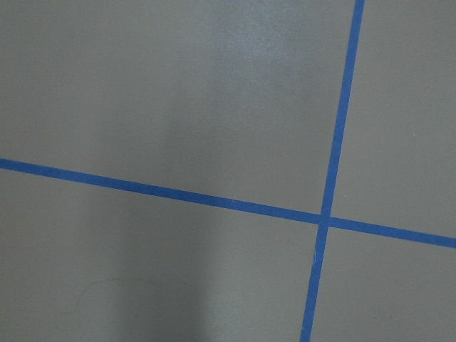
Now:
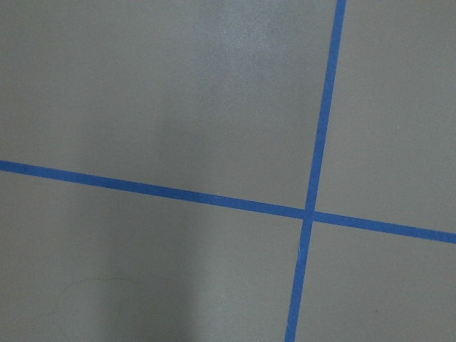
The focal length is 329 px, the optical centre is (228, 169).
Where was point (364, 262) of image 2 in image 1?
[379, 268]
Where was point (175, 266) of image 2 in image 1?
[192, 269]
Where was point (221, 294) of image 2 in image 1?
[237, 297]
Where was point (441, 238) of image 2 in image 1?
out of view
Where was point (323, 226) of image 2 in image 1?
[339, 232]
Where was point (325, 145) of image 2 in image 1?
[341, 152]
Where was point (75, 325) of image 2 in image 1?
[94, 324]
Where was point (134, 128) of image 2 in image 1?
[154, 133]
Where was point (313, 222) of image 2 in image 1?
[329, 228]
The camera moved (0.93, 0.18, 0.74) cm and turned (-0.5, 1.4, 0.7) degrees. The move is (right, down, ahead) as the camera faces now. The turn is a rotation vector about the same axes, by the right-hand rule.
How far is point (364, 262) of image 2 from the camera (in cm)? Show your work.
In image 1: (379, 268)
Lens distortion: small
With the camera's turn undone = (379, 268) rotated by (0.5, -1.4, -0.7) degrees = (370, 262)
Parallax in x = 370 - 364 = 6 px, too small to triangulate
Estimated depth ~ 33.4 cm
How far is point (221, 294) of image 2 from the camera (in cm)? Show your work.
In image 1: (237, 297)
Lens distortion: small
With the camera's turn undone = (237, 297) rotated by (0.5, -1.4, -0.7) degrees = (230, 294)
Parallax in x = 230 - 221 = 9 px, too small to triangulate
Estimated depth ~ 32.7 cm
